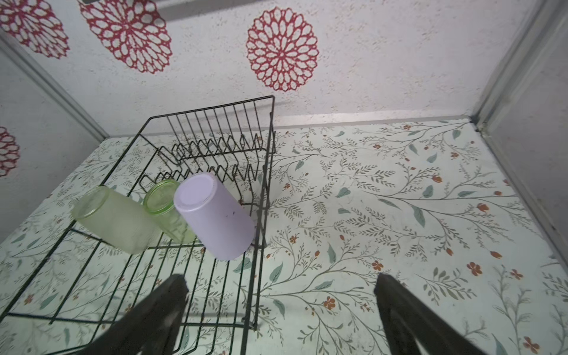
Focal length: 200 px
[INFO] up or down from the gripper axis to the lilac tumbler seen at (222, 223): down
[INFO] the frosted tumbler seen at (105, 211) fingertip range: 348 millimetres
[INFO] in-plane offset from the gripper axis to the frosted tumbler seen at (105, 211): 272 millimetres left, then 102 millimetres down
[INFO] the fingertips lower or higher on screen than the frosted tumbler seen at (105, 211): lower
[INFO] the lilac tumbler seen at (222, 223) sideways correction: 80 millimetres left
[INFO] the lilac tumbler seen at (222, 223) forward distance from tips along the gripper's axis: 154 millimetres
